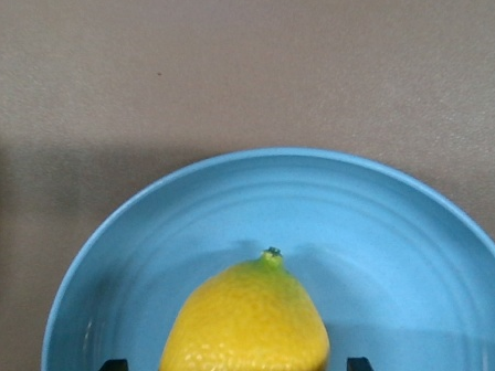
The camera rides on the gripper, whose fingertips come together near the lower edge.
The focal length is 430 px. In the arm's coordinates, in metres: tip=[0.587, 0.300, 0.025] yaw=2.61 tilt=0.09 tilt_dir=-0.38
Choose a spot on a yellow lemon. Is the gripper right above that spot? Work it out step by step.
Yellow lemon: at (241, 367)
Going straight down, the gripper lands at: (238, 369)
Offset right in the picture ≈ 0.005 m
Offset up in the picture ≈ 0.018 m
Picture right, in the arm's axes = (cos(yaw), sin(yaw)) = (cos(2.61), sin(2.61)) = (-0.862, 0.507)
Picture up, in the arm's axes = (-sin(yaw), cos(yaw)) = (-0.507, -0.862)
Move = offset right × picture right + offset up × picture up = 0.005 × (-0.862, 0.507) + 0.018 × (-0.507, -0.862) = (-0.013, -0.013) m
New position = tip + move = (0.587, 0.300) + (-0.013, -0.013) = (0.574, 0.287) m
Distance to move = √((-0.013)² + (-0.013)²) = 0.018 m
Lined up (within 0.02 m)? 0.018 < 0.02, so yes
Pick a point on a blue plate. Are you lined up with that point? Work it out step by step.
Blue plate: at (441, 267)
Going straight down, the gripper lands at: (238, 369)
Offset right in the picture ≈ 0.078 m
Offset up in the picture ≈ 0.037 m
Picture right, in the arm's axes = (cos(yaw), sin(yaw)) = (cos(2.61), sin(2.61)) = (-0.862, 0.507)
Picture up, in the arm's axes = (-sin(yaw), cos(yaw)) = (-0.507, -0.862)
Move = offset right × picture right + offset up × picture up = 0.078 × (-0.862, 0.507) + 0.037 × (-0.507, -0.862) = (-0.086, 0.008) m
New position = tip + move = (0.587, 0.300) + (-0.086, 0.008) = (0.501, 0.308) m
Distance to move = √((-0.086)² + 0.008²) = 0.086 m
Lined up (within 0.02 m)? 0.086 ≥ 0.02, so no
